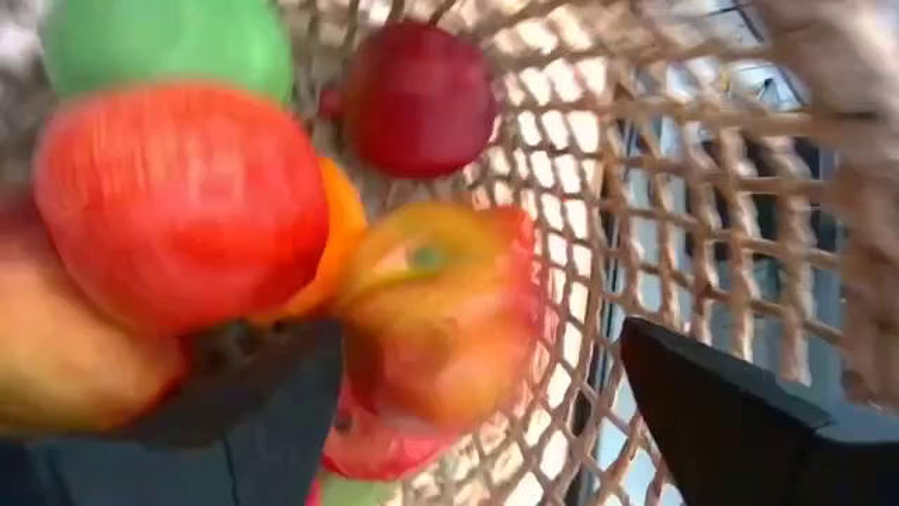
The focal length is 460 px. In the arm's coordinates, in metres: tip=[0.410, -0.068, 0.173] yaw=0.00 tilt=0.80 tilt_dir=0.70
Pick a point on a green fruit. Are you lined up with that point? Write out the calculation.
Green fruit: pixel (120, 42)
Spot straight below the gripper: (407, 328)
Offset right in the image ≈ -0.075 m
Offset up in the image ≈ 0.092 m
Image right, in the arm's axes = (cos(yaw), sin(yaw)) = (cos(0.00), sin(0.00)) = (1.000, 0.000)
Image up, in the arm's axes = (-sin(yaw), cos(yaw)) = (0.000, 1.000)
Move = offset right * image right + offset up * image up = -0.075 * (1.000, 0.000) + 0.092 * (0.000, 1.000) = (-0.075, 0.092) m
New position = tip + move = (0.410, -0.068) + (-0.075, 0.092) = (0.335, 0.024) m
Length of the move = sqrt((-0.075)^2 + 0.092^2) = 0.119 m
Lined up (within 0.02 m)? 0.119 >= 0.02, so no
